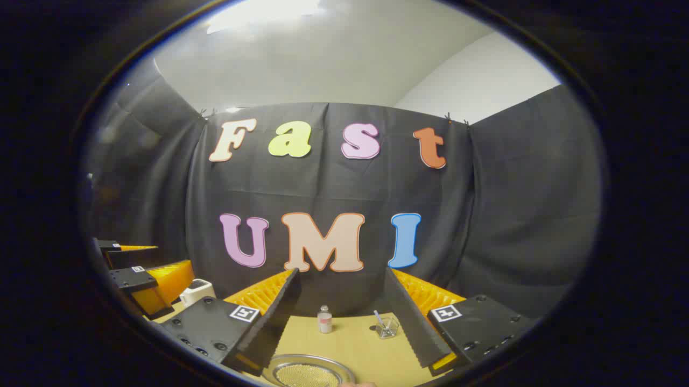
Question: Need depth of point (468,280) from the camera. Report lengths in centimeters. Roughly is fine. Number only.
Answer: 68

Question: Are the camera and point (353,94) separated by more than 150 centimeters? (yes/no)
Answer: Yes.

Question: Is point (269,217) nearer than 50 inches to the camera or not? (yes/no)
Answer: Yes.

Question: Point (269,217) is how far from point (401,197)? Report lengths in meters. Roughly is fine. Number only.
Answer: 0.62

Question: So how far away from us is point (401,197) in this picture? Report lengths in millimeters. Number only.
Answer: 801

